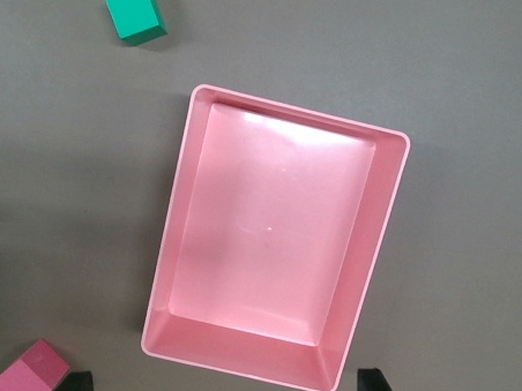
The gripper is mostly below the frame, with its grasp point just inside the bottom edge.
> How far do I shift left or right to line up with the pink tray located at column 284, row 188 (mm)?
Right by 53 millimetres.
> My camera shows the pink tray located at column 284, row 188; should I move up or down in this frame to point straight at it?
Up.
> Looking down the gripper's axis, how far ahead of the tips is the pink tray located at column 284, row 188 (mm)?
Approximately 431 millimetres.
